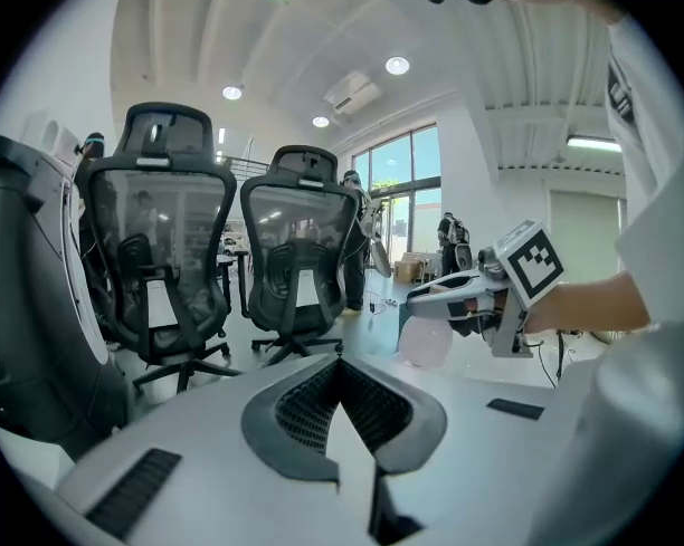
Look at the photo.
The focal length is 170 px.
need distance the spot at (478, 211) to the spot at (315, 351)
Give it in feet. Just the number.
13.1
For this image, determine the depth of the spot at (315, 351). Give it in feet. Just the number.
3.6
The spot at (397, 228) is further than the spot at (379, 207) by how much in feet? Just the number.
10.2
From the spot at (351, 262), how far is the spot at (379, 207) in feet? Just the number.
2.1
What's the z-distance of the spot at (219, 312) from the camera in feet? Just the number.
1.9
